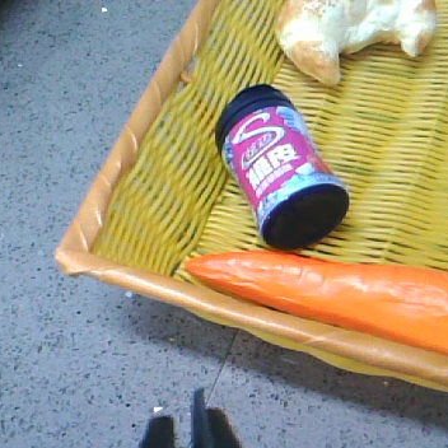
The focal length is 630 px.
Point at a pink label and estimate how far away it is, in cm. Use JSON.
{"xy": [281, 167], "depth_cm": 30.8}
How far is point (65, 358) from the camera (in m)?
0.314
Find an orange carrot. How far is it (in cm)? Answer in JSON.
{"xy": [346, 299], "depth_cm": 28.3}
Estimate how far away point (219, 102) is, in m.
0.372
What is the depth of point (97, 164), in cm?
38.9
